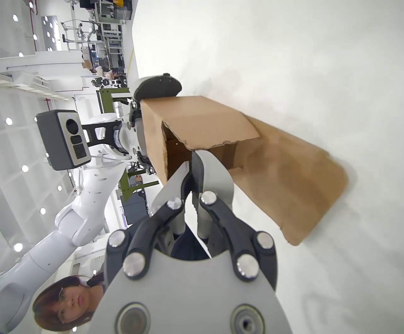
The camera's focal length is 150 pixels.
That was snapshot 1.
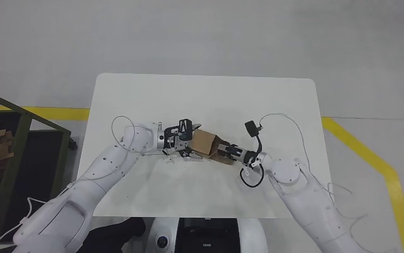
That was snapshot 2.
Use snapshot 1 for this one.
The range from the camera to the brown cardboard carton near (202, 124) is 12.6 centimetres.
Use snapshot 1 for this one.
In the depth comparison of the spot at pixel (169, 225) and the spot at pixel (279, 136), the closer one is the spot at pixel (169, 225).
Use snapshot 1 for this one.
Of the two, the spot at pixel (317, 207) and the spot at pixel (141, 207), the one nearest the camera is the spot at pixel (317, 207).
